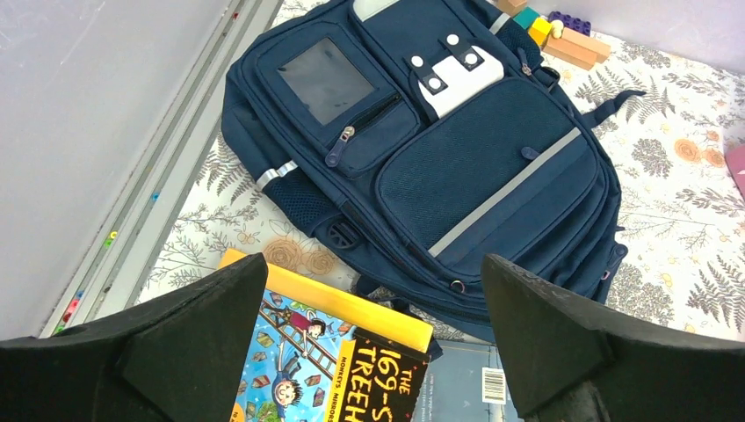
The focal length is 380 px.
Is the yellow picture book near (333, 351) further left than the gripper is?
Yep.
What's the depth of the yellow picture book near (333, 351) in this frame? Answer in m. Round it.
0.32
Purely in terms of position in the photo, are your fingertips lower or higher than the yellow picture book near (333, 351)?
Higher.
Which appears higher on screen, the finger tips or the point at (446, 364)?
The finger tips.
